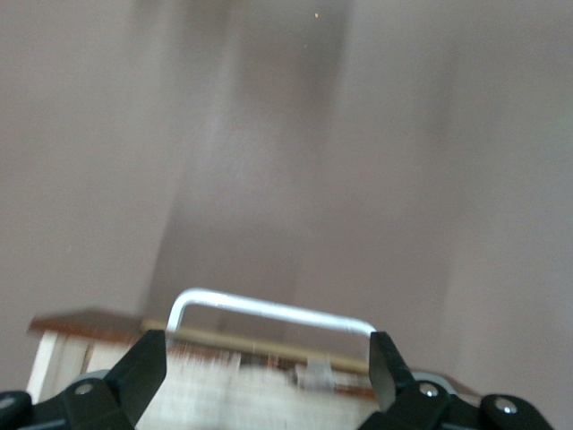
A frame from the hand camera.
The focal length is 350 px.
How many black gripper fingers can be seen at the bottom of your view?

There are two black gripper fingers.

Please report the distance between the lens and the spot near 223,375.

0.250m or so.

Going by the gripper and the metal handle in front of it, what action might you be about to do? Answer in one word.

Grasping

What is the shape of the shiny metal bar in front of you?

It is a long, straight bar with bent ends, like a wide, shallow upside-down U.

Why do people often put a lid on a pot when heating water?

A lid keeps heat in, so the water boils faster.

